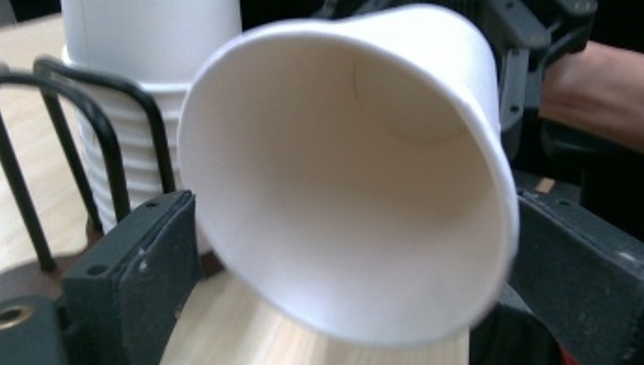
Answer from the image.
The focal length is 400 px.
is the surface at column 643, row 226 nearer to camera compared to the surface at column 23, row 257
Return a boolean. false
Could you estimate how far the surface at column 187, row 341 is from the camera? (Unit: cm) Somewhere near 21.3 cm.
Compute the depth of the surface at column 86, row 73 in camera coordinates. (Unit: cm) 16.5 cm from the camera.
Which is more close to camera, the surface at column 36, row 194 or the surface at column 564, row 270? The surface at column 564, row 270 is closest.
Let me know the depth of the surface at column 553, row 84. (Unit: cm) It's roughly 27.8 cm from the lens.
